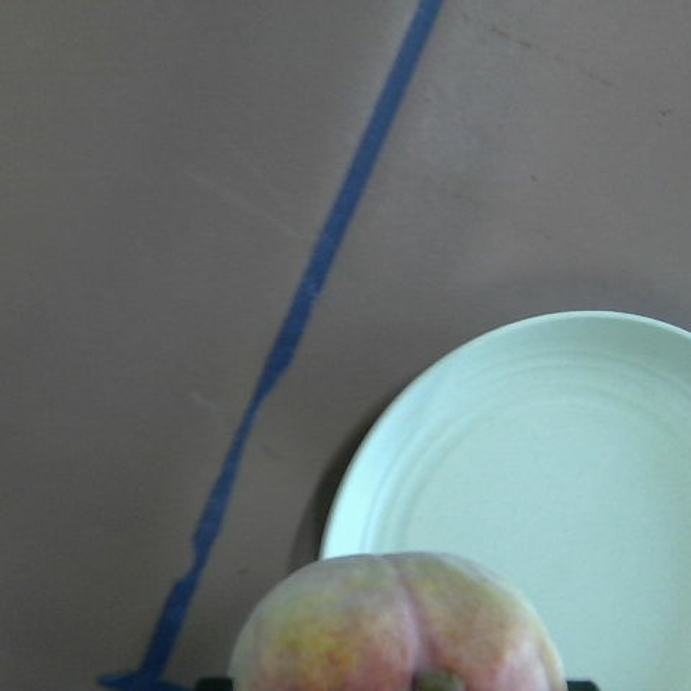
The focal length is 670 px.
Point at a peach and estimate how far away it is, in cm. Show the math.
Location: (398, 626)
Edges: (246, 621), (540, 621)
Apparent span = 540 - 246 = 294 px
True span ≈ 6.3 cm
Distance from the camera = focal length * true span / apparent span = 670 * 6.3 / 294 = 14.4 cm
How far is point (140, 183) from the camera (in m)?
0.27
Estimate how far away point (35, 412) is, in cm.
26.1
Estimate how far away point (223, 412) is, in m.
0.27
